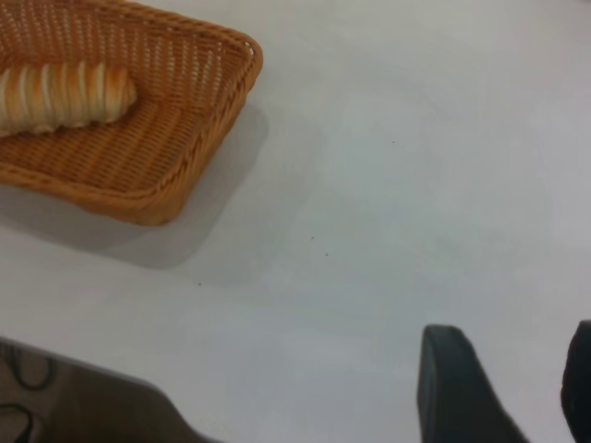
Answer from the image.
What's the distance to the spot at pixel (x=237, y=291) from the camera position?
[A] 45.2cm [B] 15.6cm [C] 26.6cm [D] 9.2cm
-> [A]
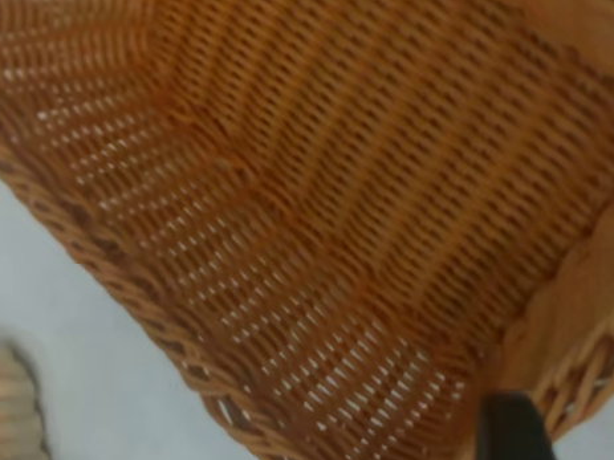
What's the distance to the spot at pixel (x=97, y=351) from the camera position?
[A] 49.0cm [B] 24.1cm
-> [A]
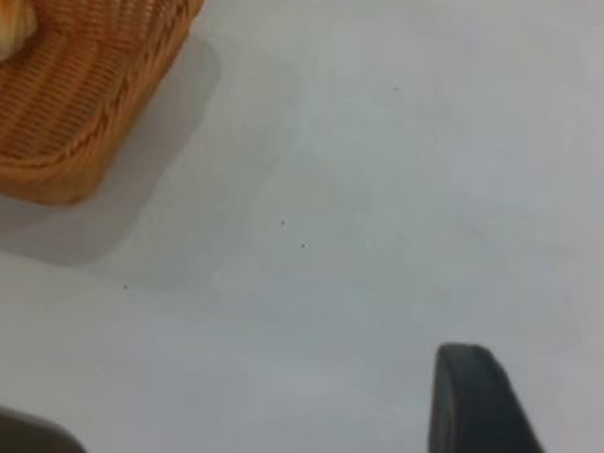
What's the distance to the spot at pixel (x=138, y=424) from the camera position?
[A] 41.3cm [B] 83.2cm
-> [A]
